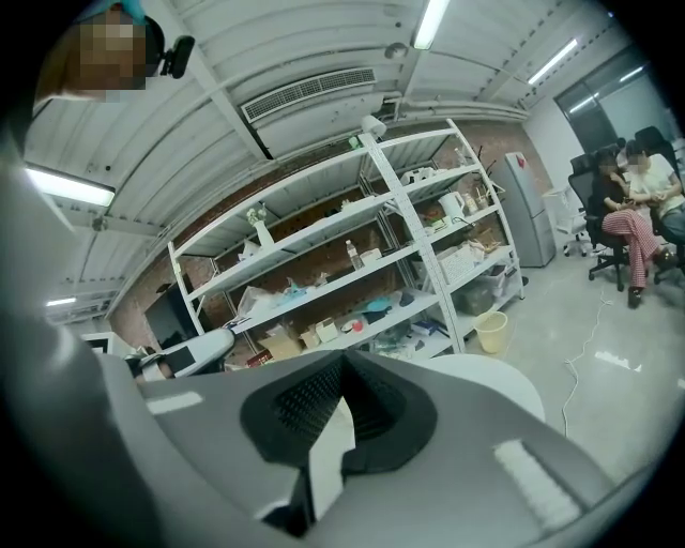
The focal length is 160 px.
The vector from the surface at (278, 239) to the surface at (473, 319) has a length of 199.5 centimetres.
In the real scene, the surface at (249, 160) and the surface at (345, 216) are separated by 160.3 centimetres, point to point.
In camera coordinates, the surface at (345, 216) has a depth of 104.7 centimetres.
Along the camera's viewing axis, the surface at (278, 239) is 163.3 centimetres out.
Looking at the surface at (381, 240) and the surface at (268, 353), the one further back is the surface at (381, 240).
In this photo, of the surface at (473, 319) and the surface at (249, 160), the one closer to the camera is the surface at (473, 319).
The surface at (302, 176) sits 102.5 centimetres from the camera.
